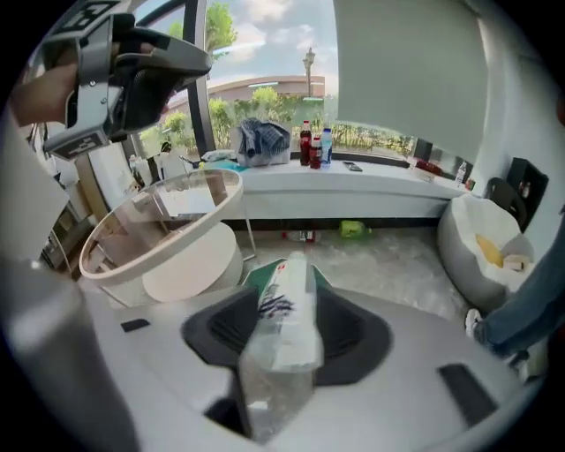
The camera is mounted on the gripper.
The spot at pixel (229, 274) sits 44.7 cm from the camera.
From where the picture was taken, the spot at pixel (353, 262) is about 64.2 cm away.
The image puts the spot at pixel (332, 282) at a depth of 56.8 cm.
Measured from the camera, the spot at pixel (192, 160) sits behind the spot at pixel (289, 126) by 21.6 cm.
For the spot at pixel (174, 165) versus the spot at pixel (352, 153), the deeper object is the spot at pixel (352, 153).
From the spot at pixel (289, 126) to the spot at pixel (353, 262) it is 82.1 cm.
